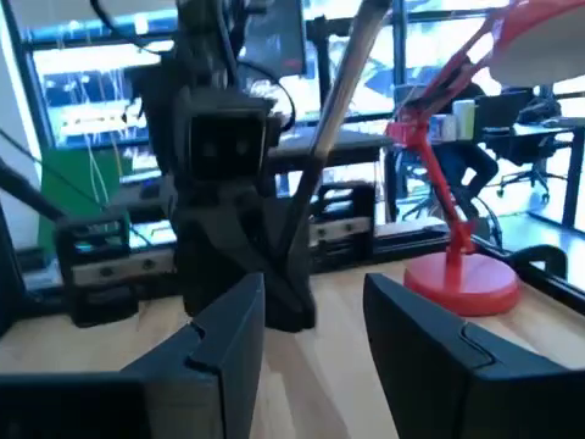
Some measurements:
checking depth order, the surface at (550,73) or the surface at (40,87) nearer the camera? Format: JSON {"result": "surface at (550,73)"}
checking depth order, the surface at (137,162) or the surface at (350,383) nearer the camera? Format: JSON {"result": "surface at (350,383)"}
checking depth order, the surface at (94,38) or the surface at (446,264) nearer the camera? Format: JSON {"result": "surface at (446,264)"}
